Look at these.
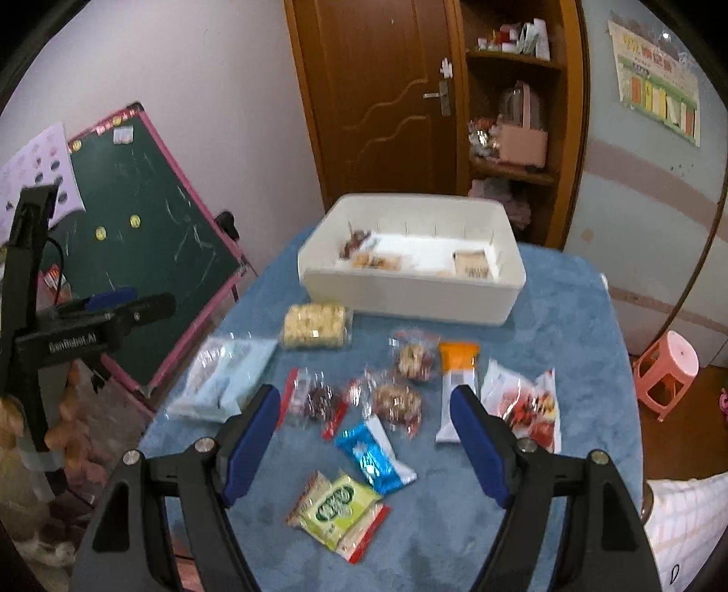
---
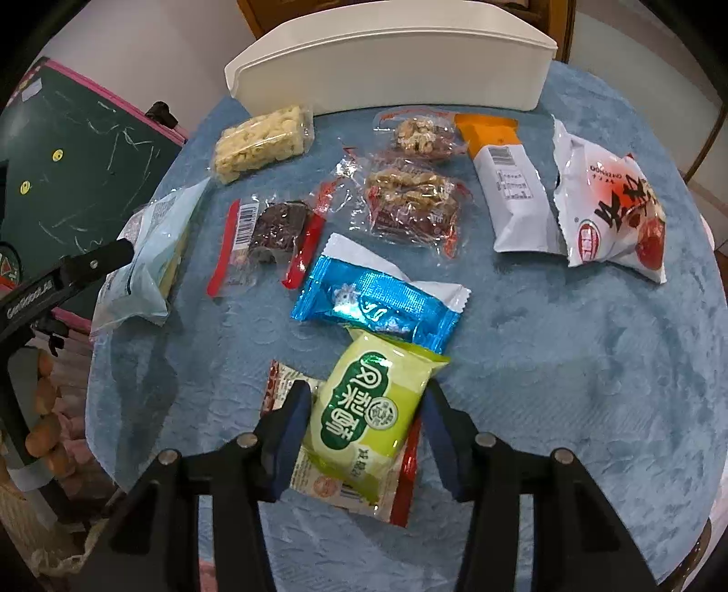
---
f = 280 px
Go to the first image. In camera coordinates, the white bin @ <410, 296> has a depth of 14.2 in.
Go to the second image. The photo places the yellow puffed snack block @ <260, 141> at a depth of 7.4 in.
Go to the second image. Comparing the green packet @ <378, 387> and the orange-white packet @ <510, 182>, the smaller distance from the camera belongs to the green packet.
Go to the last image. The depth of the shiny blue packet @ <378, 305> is 5.1 in.
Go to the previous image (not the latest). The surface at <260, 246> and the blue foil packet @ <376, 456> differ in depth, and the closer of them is the blue foil packet @ <376, 456>.
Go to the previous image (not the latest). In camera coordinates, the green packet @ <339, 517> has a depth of 7.9 in.
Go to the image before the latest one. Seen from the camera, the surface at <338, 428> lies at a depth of 11.4 in.
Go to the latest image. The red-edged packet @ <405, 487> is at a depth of 4.1 in.
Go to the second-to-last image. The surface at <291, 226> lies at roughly 58.8 in from the camera.
